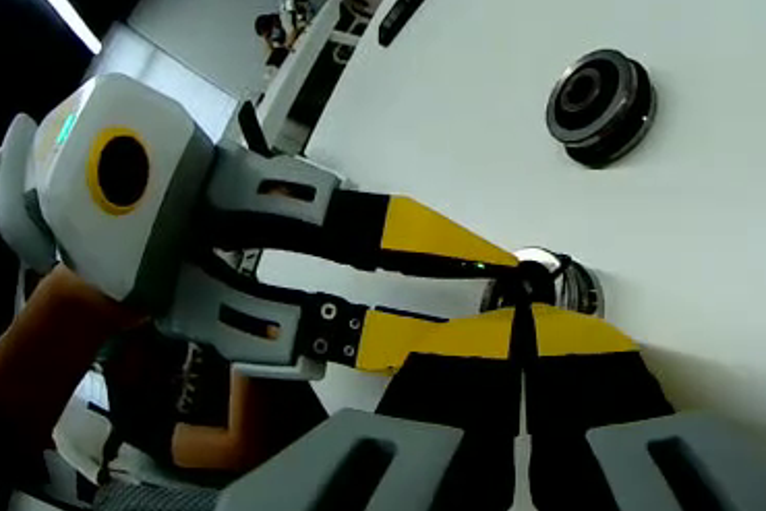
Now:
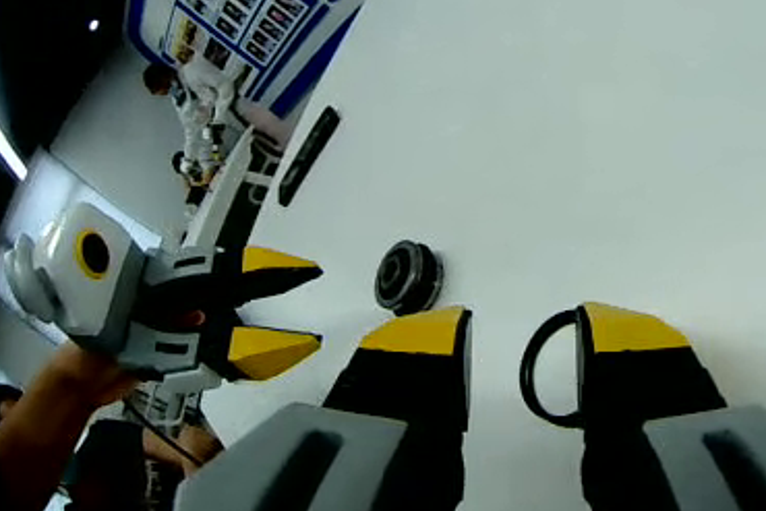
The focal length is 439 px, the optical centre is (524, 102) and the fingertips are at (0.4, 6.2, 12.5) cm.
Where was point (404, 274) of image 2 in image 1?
[603, 97]
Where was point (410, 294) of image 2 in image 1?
[613, 126]
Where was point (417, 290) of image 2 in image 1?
[624, 122]
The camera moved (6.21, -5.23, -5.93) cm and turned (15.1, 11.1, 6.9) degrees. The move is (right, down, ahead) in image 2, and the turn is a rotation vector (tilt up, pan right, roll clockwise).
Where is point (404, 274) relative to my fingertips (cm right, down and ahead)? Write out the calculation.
In image 1: (603, 97)
Lens distortion: too large to triangulate
Depth ≈ 21.0 cm
Right of the camera ≈ -6.2 cm
Down from the camera ≈ 8.9 cm
From the fingertips = (right, down, depth) − fingertips = (-6.2, 8.9, 21.0) − (0.4, 6.2, 12.5) = (-6.6, 2.7, 8.5) cm
If I closed now, would that point be between the fingertips? no
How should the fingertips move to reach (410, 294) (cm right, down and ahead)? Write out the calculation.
In image 1: (613, 126)
Lens distortion: too large to triangulate
Depth ≈ 20.3 cm
Right of the camera ≈ -5.8 cm
Down from the camera ≈ 9.8 cm
From the fingertips = (right, down, depth) − fingertips = (-5.8, 9.8, 20.3) − (0.4, 6.2, 12.5) = (-6.2, 3.6, 7.8) cm
If I closed now, would that point be between the fingertips? no
